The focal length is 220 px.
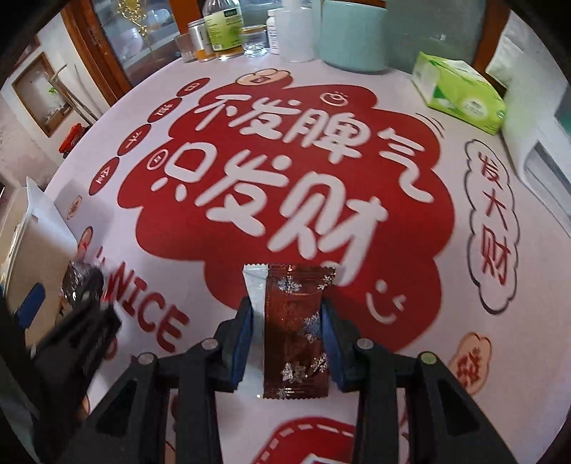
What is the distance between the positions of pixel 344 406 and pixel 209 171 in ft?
0.686

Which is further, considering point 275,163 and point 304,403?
point 275,163

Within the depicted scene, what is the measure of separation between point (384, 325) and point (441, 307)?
46 millimetres

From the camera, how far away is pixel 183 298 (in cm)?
13.8

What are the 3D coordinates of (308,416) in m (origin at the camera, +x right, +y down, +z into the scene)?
(0.013, 0.104, 0.103)

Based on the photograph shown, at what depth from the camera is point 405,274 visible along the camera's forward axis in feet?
0.429

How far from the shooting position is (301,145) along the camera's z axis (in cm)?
18.2

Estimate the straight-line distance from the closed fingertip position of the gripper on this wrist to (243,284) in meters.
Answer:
0.032

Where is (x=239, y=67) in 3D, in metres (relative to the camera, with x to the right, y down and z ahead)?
(-0.082, -0.312, 0.281)

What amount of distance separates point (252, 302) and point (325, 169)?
12.0 cm

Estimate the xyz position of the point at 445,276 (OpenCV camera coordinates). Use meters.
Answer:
(0.115, 0.022, 0.126)

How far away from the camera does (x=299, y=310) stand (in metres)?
0.106

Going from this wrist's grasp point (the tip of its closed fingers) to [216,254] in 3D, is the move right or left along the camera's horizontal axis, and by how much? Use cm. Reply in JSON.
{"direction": "left", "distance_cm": 5.0}

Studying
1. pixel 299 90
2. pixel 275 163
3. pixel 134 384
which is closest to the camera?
pixel 134 384

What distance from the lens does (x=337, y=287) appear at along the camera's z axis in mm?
132

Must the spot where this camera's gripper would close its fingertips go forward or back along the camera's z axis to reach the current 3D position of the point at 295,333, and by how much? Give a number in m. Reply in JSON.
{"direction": "back", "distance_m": 0.027}

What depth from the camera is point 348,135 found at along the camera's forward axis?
183 millimetres

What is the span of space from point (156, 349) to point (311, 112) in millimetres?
260

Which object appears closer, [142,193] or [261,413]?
[261,413]

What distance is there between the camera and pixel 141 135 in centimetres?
22.9

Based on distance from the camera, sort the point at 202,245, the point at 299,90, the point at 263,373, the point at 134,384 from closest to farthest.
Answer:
the point at 134,384 → the point at 263,373 → the point at 202,245 → the point at 299,90

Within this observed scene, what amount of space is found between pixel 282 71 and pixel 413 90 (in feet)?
0.663

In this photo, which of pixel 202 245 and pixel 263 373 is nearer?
pixel 263 373

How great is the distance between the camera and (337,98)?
0.211m

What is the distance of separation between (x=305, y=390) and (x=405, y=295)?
0.284 ft

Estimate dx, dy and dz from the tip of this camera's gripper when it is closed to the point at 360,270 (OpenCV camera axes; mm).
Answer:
(47, -21, 6)

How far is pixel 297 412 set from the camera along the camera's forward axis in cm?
10.4
